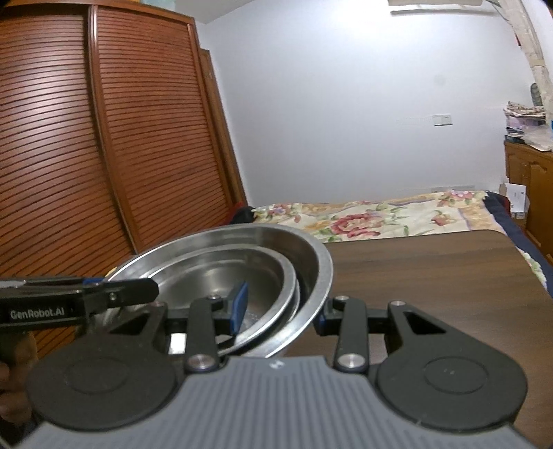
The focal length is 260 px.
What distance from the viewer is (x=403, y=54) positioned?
4.773ft

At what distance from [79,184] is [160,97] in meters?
0.56

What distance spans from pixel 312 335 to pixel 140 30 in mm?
1378

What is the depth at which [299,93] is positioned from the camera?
1.91 metres

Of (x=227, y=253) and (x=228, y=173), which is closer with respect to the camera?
(x=227, y=253)

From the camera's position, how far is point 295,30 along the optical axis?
167.7cm

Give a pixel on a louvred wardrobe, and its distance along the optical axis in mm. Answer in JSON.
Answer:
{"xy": [86, 155], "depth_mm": 705}

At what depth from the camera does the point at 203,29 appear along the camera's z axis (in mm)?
1940

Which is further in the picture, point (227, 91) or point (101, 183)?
point (227, 91)

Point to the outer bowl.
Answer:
[325, 269]

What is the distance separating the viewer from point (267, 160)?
2267 millimetres

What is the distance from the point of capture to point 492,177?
150.3cm

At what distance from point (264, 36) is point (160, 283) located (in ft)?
7.73

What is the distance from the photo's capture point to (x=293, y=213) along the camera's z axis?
4.679 feet

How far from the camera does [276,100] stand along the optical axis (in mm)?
2008

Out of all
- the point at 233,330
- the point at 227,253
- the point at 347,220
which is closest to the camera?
the point at 233,330

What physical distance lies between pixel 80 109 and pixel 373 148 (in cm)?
192.5

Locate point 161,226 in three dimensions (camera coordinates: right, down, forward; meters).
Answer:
(-0.496, -0.001, 1.003)

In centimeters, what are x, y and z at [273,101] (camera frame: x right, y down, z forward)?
(-5.1, -108.3, 201.8)
